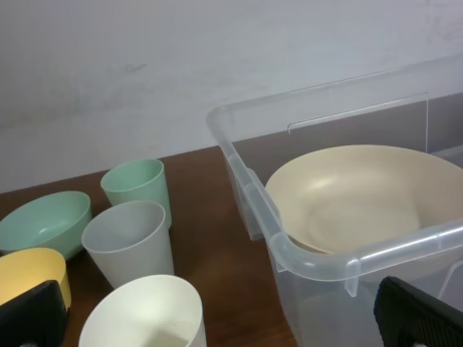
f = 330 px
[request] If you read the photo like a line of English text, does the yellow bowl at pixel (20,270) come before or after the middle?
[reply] Before.
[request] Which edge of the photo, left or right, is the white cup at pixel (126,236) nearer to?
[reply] Left.
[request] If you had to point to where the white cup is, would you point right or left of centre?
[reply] Left.
